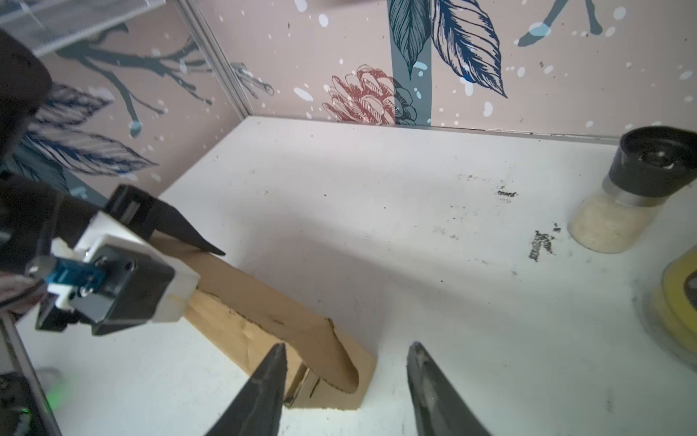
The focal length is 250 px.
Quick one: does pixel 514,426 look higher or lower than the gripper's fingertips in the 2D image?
In the 2D image, pixel 514,426 appears lower than the gripper's fingertips.

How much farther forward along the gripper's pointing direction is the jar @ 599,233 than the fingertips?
That'd be 7.2 in.

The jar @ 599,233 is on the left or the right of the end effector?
Easy: right.

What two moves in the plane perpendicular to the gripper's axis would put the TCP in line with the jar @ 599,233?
Go 11.8 in to the right and 2.4 in down.

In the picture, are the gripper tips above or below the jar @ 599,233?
In the picture, the gripper tips are below the jar @ 599,233.

